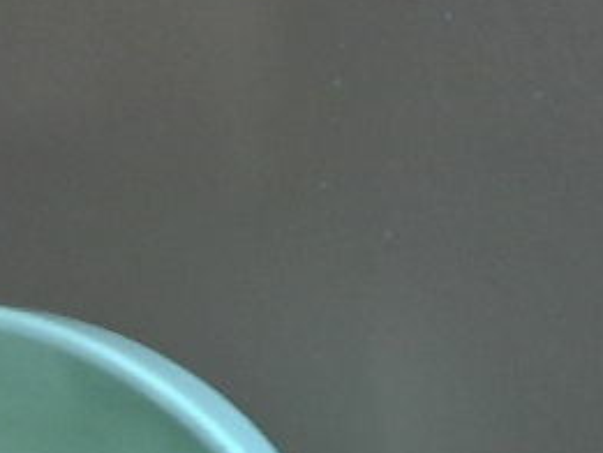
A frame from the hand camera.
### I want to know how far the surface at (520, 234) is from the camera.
19.7 cm.

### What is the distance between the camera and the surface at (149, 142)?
21.2 cm.

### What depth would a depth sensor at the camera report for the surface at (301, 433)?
21.0 cm.

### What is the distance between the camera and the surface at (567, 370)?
19.7 cm.

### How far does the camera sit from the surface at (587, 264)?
19.4 cm.

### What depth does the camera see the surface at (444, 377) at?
20.3 cm.

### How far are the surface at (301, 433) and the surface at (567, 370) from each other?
5.3 cm.

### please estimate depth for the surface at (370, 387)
20.6 cm.

